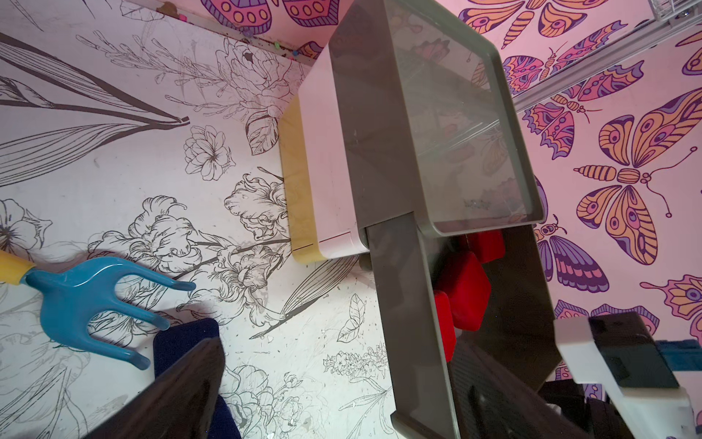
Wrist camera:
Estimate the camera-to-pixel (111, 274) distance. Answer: About 22.5 cm from the camera.
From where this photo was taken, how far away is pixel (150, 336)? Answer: Looks like 23.5 cm.
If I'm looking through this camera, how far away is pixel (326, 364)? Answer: Around 32.2 cm.
